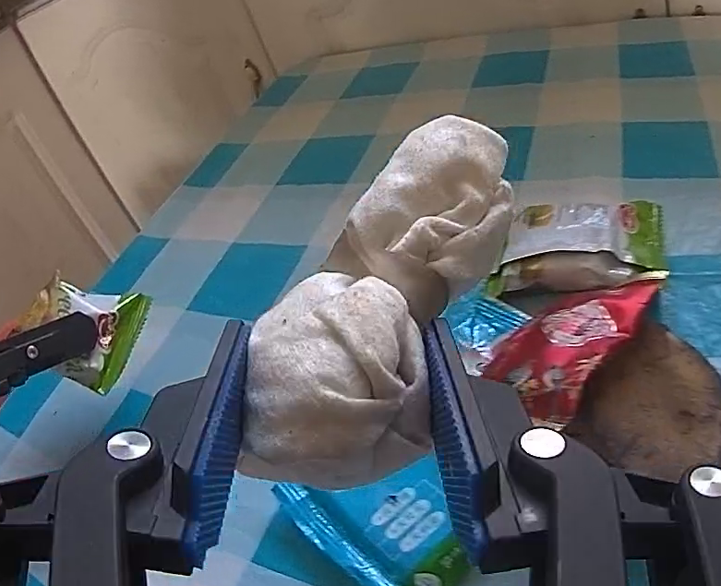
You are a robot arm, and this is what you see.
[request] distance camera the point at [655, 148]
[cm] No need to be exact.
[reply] 28
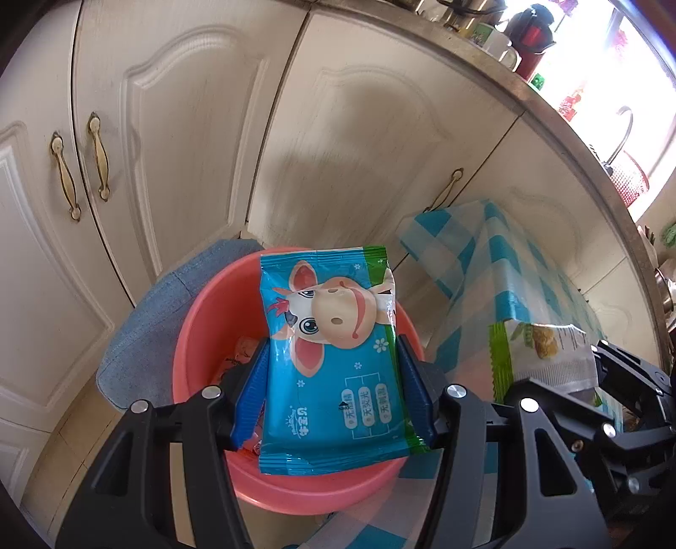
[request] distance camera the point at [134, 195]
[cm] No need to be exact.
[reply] 30
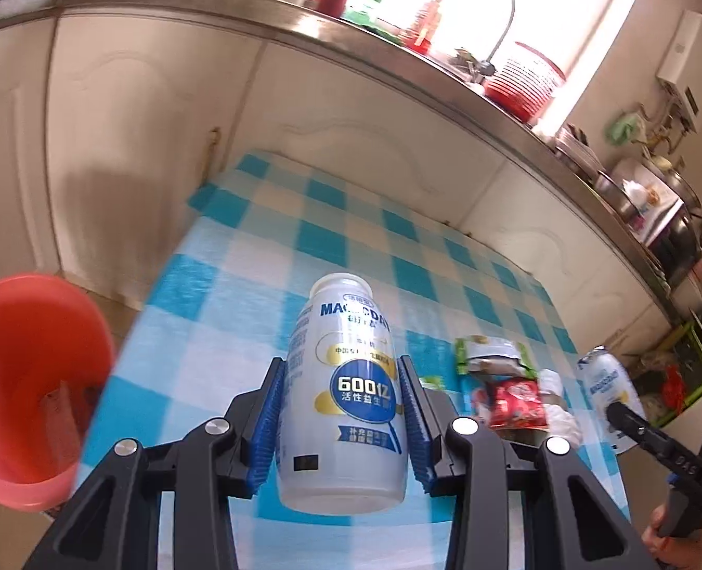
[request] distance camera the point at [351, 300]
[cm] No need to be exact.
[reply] 12
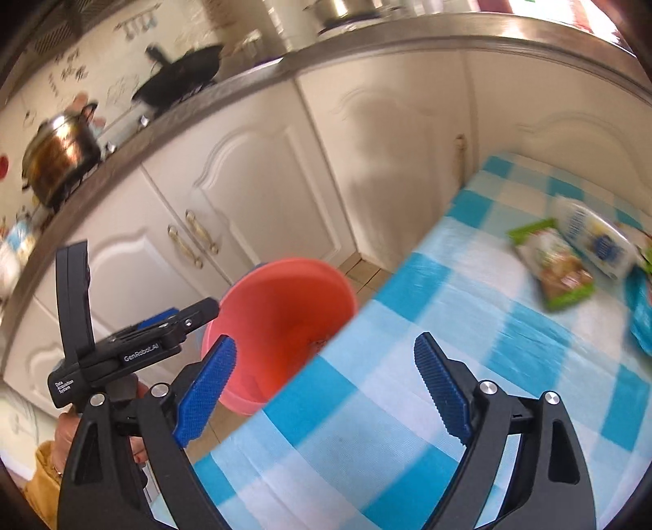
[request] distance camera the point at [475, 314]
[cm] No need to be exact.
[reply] 15
